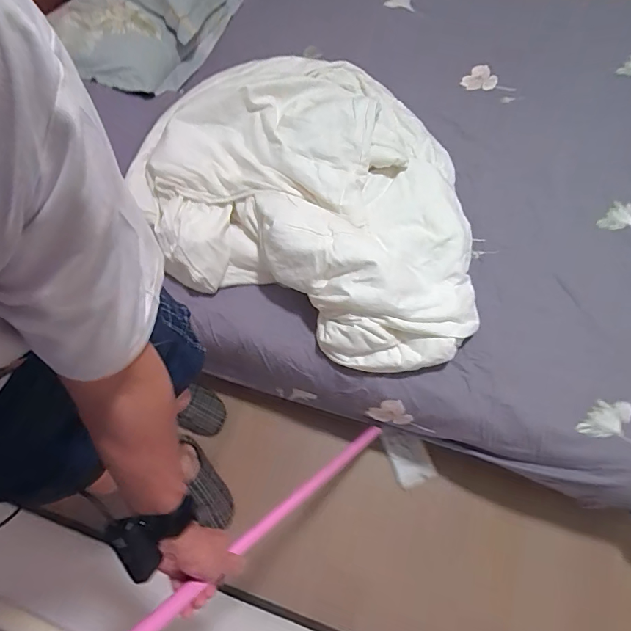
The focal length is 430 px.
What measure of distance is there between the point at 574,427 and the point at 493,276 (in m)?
0.428

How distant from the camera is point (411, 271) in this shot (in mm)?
1005

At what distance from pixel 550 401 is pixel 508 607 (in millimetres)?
639

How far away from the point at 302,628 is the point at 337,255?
966 millimetres

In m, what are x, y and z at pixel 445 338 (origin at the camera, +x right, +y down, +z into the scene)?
(0.307, 0.055, 1.003)

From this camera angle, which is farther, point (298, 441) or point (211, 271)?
point (298, 441)

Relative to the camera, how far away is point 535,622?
1168 millimetres

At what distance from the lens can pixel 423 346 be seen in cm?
101.1

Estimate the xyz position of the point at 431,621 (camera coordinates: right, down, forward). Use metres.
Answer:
(0.334, 0.886, 1.229)

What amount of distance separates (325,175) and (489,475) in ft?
3.178

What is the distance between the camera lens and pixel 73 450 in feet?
2.163

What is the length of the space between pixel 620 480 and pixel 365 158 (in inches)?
37.78

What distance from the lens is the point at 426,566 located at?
1.294 m

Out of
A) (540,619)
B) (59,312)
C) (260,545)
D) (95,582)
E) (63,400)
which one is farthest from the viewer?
(260,545)

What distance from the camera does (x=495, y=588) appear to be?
4.021 feet

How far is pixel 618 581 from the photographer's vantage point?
1172mm

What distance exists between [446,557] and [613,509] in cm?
47.8

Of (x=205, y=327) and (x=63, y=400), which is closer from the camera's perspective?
(x=63, y=400)

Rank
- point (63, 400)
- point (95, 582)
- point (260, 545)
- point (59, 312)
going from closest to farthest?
point (59, 312)
point (63, 400)
point (95, 582)
point (260, 545)

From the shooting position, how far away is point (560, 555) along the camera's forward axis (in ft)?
3.928

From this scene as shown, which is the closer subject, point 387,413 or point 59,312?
point 59,312

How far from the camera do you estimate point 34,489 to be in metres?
0.635

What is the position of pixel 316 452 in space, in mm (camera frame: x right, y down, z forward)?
(3, 417, 1296)
